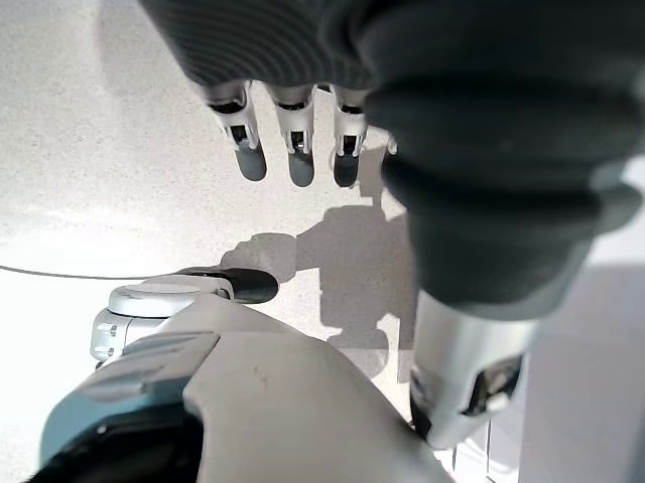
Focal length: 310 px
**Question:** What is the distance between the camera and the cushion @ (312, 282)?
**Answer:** I'd need a view that shows the cushion, and this one doesn't.

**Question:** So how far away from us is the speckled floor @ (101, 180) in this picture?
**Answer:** About 61.2 centimetres.

